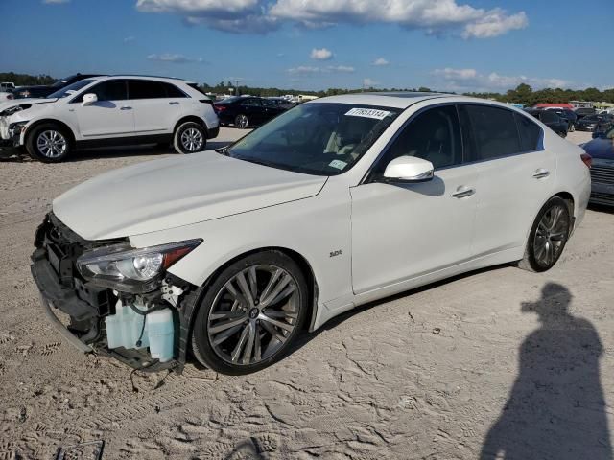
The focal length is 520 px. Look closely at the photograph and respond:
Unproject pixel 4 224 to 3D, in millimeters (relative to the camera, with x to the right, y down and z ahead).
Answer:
(-3493, -61, 5996)

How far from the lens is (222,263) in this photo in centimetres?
279

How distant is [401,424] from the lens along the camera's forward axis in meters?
2.75

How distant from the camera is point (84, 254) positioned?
9.04 feet

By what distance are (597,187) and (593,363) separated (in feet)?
16.8

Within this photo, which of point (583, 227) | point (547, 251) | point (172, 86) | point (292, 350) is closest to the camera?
point (292, 350)

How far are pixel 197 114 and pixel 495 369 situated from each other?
10035mm

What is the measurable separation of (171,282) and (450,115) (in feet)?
8.48

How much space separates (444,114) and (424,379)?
6.72 feet

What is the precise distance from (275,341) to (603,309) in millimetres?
2832

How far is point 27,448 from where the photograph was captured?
97.9 inches

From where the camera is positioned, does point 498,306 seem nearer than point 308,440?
No

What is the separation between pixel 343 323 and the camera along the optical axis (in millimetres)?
3881

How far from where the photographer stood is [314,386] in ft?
10.1

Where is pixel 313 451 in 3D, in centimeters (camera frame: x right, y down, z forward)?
(3, 108, 253)

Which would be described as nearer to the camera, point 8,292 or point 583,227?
point 8,292

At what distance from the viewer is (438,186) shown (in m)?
3.77

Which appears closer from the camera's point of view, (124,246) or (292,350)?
(124,246)

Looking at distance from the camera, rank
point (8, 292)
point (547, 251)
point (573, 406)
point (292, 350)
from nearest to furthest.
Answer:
point (573, 406)
point (292, 350)
point (8, 292)
point (547, 251)

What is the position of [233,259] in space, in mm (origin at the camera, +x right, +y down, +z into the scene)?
(-406, 162, 2871)

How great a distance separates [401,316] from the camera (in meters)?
4.00

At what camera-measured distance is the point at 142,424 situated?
2.70 metres

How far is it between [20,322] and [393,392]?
8.70 ft
